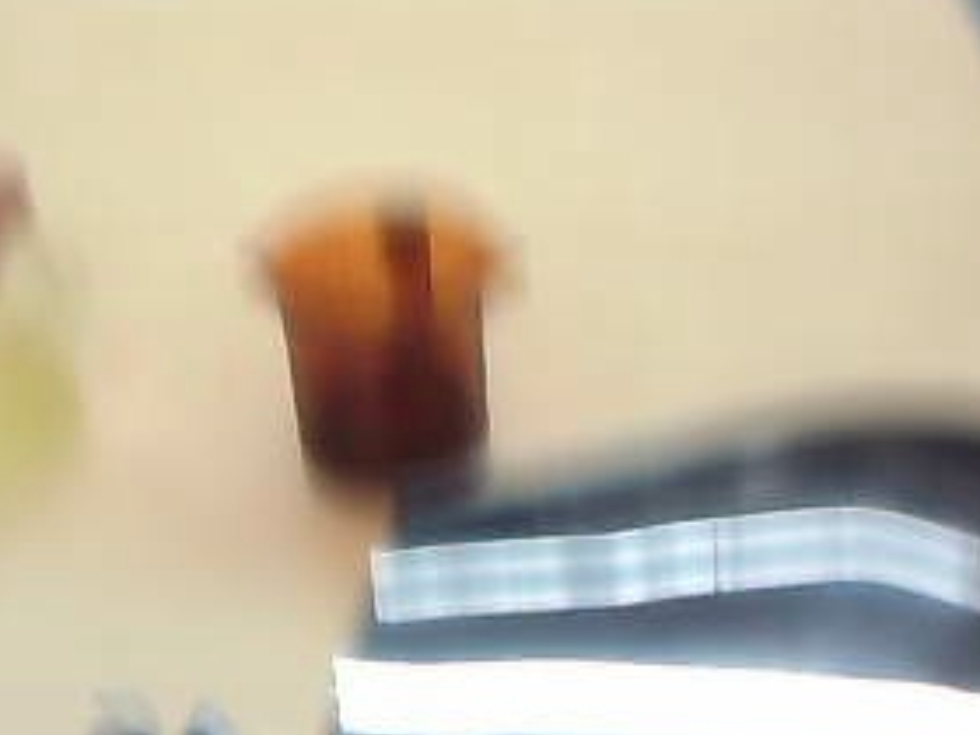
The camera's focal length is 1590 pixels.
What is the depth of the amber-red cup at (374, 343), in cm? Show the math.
True size ≈ 5.4 cm
Edges: (290, 362), (486, 319)
Size in pixels = √((486 − 290)² + (362 − 319)²) = 201 px
Distance = focal length × true size / size in pixels = 1590 × 5.4 / 201 = 42.7 cm
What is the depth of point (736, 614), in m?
0.36
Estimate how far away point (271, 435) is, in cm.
46.6
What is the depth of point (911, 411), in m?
0.45
